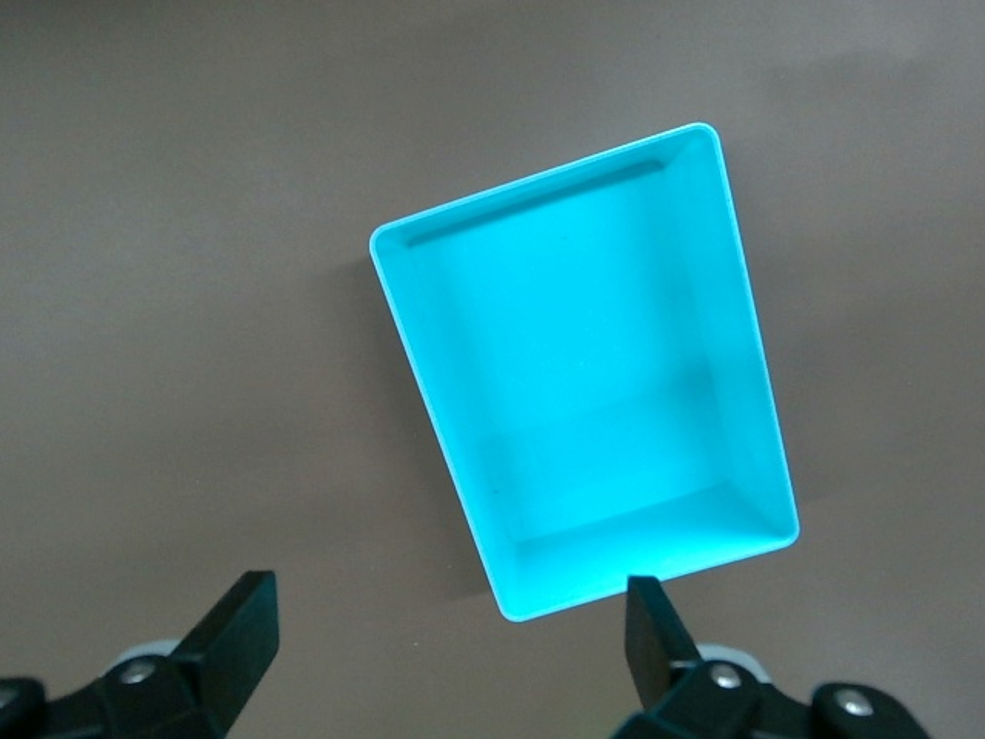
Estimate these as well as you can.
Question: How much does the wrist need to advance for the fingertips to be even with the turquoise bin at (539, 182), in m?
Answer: 0.266 m along the approach axis.

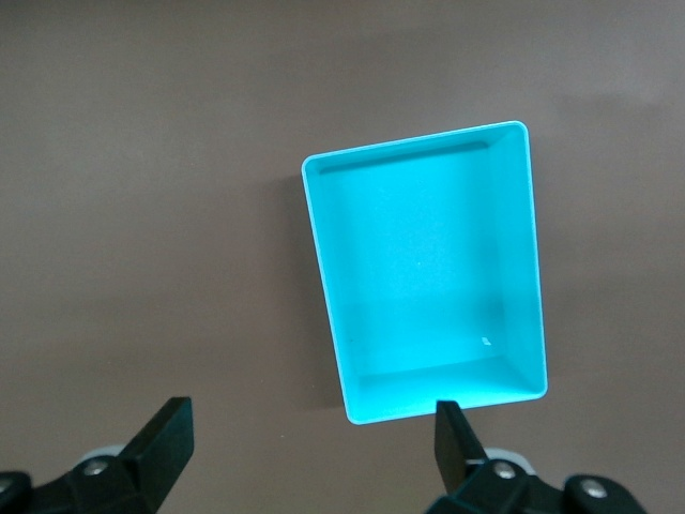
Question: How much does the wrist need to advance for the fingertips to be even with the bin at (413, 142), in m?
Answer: 0.298 m along the approach axis.

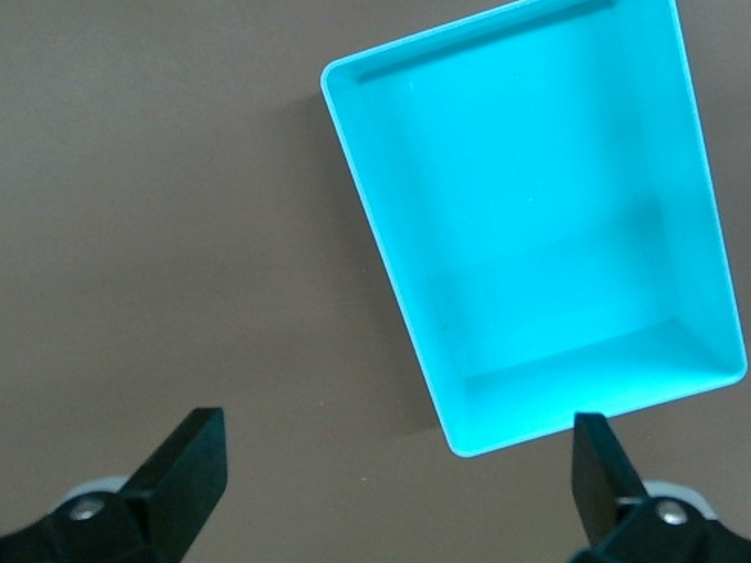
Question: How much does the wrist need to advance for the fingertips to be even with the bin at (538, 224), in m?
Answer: 0.365 m along the approach axis.

